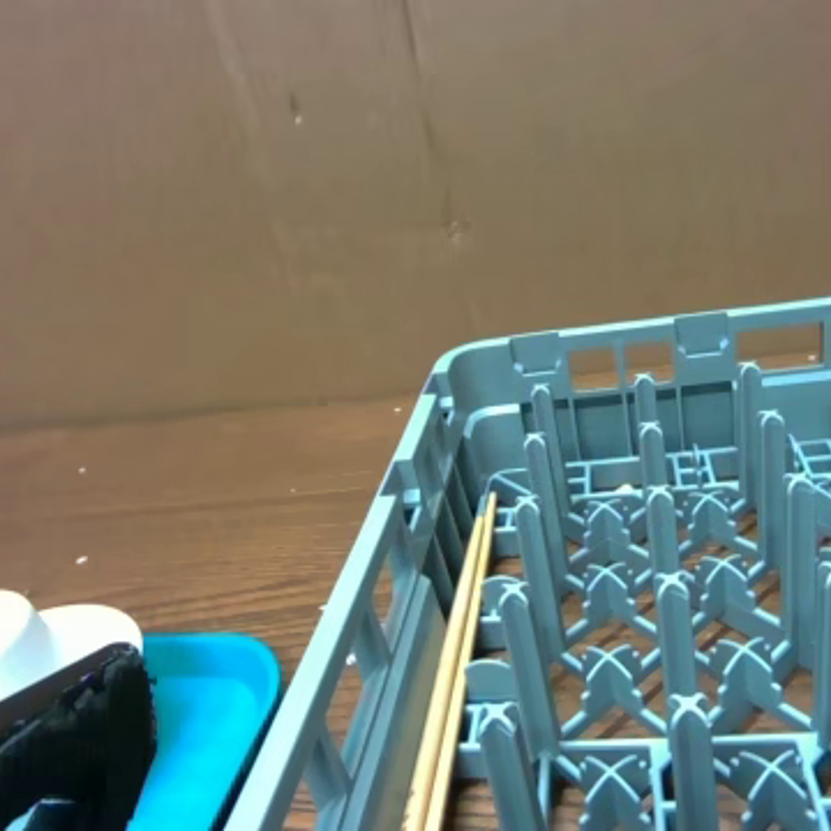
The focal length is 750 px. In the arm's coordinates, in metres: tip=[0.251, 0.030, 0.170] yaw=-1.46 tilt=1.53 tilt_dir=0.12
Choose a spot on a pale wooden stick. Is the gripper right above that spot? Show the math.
Pale wooden stick: at (469, 585)
Where the gripper would land: below the image
Error right in the image: about -0.044 m
Error up in the image: about 0.209 m
Image right, in the arm's axes = (cos(yaw), sin(yaw)) = (cos(-1.46), sin(-1.46)) = (0.111, -0.994)
Image up, in the arm's axes = (-sin(yaw), cos(yaw)) = (0.994, 0.111)
Move = error right * image right + error up * image up = -0.044 * (0.111, -0.994) + 0.209 * (0.994, 0.111) = (0.203, 0.067) m
New position = tip + move = (0.251, 0.030) + (0.203, 0.067) = (0.454, 0.097) m
Distance to move = sqrt(0.203^2 + 0.067^2) = 0.214 m
Lined up (within 0.02 m)? 0.214 >= 0.02, so no
